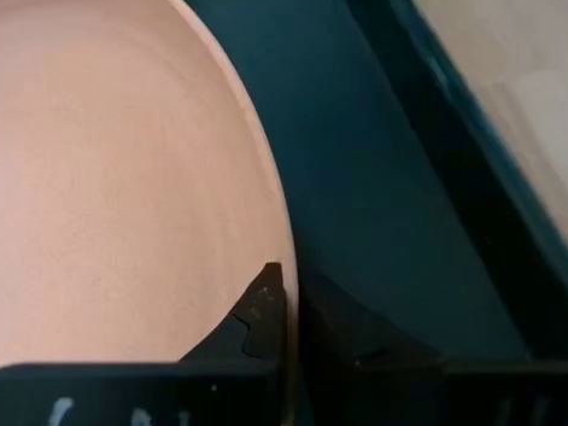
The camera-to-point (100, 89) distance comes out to 13.8 cm.
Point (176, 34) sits 11.7 cm from the camera.
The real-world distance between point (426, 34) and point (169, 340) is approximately 16.0 cm.
